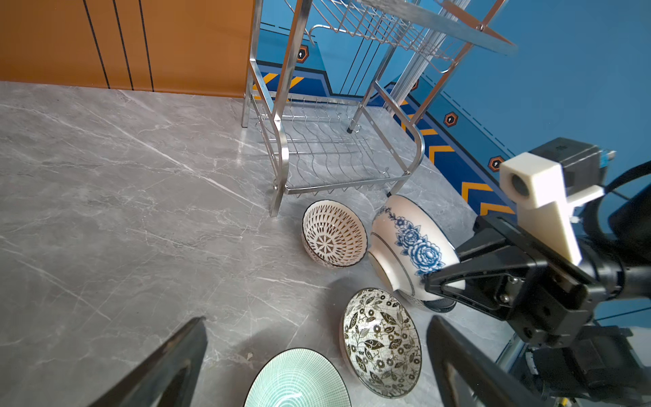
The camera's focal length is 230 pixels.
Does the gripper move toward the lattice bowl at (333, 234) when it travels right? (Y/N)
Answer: Y
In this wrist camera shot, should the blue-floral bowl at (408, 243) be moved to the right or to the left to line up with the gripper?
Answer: Left
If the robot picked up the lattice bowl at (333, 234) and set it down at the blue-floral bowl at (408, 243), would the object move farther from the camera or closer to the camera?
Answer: Closer
